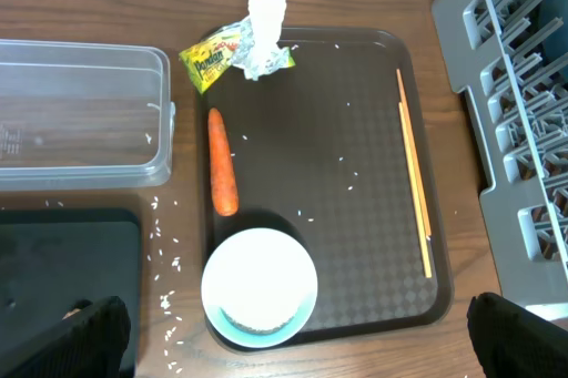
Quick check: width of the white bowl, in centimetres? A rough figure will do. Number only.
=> 12
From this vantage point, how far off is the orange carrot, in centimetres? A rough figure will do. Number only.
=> 41
